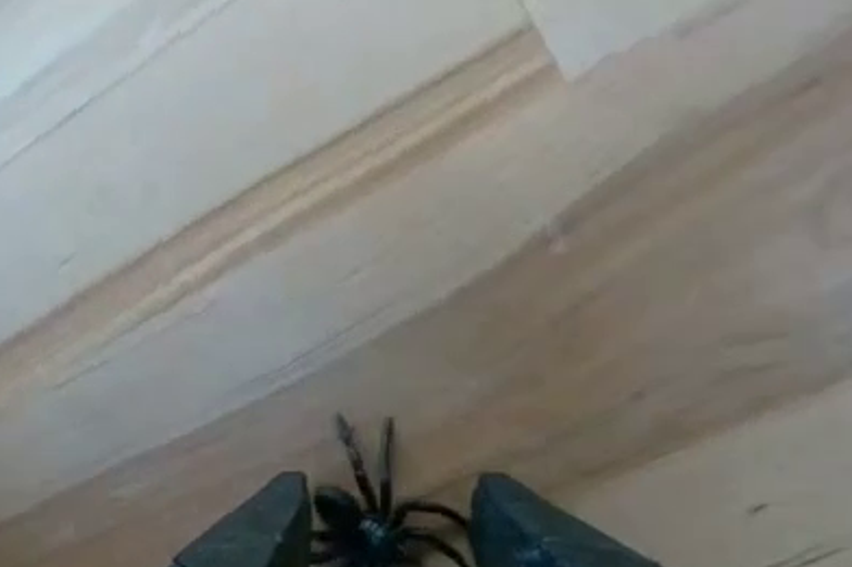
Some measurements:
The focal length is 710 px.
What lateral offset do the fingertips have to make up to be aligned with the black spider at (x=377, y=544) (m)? left: 0.005
